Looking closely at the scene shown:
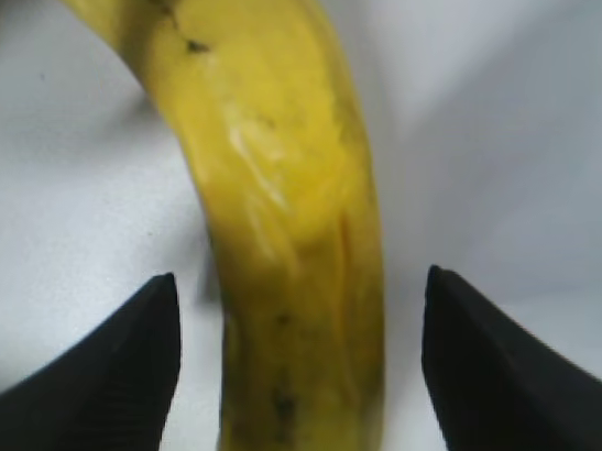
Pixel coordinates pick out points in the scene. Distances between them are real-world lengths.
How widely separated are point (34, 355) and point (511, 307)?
12.6cm

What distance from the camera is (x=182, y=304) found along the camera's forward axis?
0.471 feet

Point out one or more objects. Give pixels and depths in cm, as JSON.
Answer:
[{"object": "peel", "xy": [281, 173], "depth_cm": 9.0}]

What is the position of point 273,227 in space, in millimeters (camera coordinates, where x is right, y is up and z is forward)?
(-5, 0, 92)

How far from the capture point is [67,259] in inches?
5.61

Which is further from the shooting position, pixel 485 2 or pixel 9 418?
pixel 485 2

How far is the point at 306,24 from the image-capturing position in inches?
3.48

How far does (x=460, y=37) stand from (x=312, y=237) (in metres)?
0.066

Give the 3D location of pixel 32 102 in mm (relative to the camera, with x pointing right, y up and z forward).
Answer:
(-67, 31, 135)

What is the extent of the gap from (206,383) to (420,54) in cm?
10.1

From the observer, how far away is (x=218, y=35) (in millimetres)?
85

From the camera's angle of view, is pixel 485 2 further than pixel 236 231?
Yes

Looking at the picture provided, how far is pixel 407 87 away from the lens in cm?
12.7

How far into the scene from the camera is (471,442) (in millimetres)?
96

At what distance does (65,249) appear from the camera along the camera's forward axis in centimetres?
14.2

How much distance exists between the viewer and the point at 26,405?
0.072m

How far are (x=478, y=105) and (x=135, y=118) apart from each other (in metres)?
0.084

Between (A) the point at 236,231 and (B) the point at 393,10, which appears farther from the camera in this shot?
(B) the point at 393,10
